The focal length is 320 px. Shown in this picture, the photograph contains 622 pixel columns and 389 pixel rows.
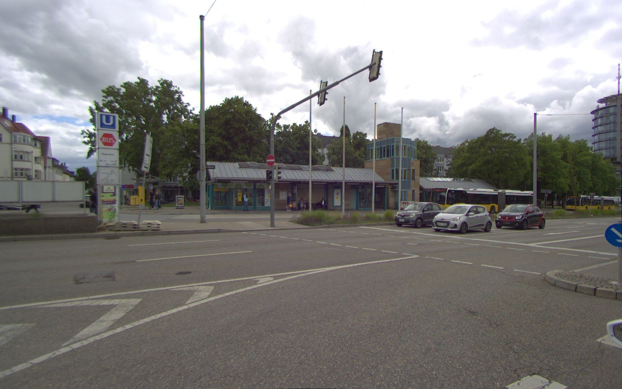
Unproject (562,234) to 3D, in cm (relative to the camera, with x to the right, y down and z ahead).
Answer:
(1187, 173, 1520)

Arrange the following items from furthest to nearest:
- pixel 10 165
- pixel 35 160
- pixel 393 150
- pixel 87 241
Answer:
pixel 35 160, pixel 10 165, pixel 393 150, pixel 87 241

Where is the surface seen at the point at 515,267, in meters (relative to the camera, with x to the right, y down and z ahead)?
(4.49, 1.50, 7.08)

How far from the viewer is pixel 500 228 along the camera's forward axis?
1880 cm

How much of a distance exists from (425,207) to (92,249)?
17066 millimetres

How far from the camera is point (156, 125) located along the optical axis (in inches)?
2176

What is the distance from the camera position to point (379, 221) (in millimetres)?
20766

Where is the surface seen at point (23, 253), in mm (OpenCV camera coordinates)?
(-6953, 1298, 7641)

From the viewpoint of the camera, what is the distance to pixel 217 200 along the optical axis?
1218 inches

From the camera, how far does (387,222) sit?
21230 mm

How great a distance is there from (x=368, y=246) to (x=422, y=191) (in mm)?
37285

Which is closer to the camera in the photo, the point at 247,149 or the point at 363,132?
the point at 247,149

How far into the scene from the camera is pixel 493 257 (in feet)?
27.0

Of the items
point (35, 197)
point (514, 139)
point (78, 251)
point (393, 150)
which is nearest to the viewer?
point (78, 251)

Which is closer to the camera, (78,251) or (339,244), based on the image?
(78,251)

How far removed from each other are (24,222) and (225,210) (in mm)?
15222

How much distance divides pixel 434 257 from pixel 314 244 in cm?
359

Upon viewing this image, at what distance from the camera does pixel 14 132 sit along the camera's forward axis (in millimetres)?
60416

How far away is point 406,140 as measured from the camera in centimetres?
4070

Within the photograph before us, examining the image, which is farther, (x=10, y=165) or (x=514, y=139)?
(x=10, y=165)

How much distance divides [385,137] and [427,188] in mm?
9355

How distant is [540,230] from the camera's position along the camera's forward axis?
54.6ft

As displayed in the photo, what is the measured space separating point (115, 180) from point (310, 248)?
10.1 metres
